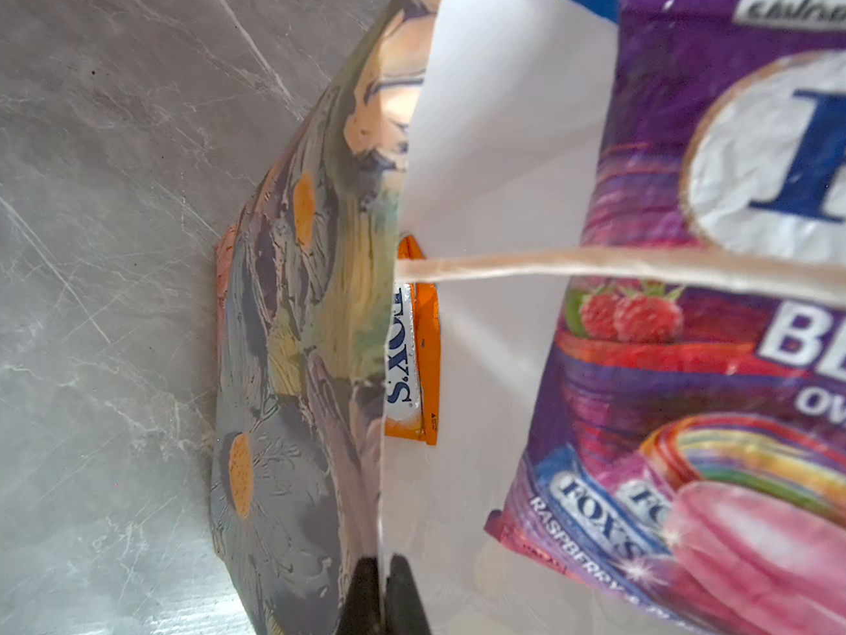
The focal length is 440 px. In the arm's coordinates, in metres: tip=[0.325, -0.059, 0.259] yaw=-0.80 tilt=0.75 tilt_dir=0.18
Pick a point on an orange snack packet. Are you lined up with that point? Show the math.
Orange snack packet: at (413, 349)
Spot straight below the gripper: (222, 455)
Gap right in the image ~ 0.123 m
Gap up in the image ~ 0.071 m
Image right, in the arm's axes = (cos(yaw), sin(yaw)) = (cos(-0.80), sin(-0.80)) = (0.697, -0.717)
Image up, in the arm's axes = (-sin(yaw), cos(yaw)) = (0.717, 0.697)
Move = gap right * image right + gap up * image up = 0.123 * (0.697, -0.717) + 0.071 * (0.717, 0.697) = (0.137, -0.039) m
New position = tip + move = (0.325, -0.059) + (0.137, -0.039) = (0.462, -0.098) m
Length of the move = sqrt(0.137**2 + (-0.039)**2) = 0.142 m
Lined up (within 0.02 m)? 0.142 >= 0.02, so no
